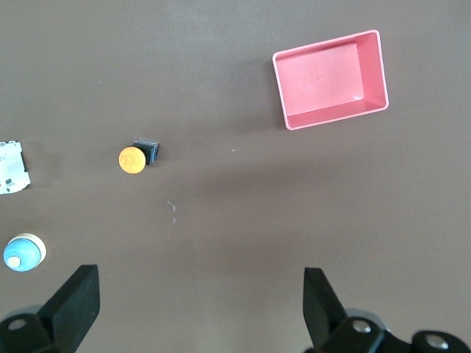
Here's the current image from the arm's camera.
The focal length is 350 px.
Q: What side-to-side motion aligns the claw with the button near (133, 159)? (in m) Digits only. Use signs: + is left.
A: 0.121
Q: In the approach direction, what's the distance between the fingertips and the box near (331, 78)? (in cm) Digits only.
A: 39.2
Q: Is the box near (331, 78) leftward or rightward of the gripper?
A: right
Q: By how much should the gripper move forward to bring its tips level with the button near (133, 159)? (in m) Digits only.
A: 0.338
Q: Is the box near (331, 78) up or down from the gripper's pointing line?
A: up
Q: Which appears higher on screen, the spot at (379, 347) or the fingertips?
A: the fingertips
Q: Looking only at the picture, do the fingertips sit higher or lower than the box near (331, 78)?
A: lower
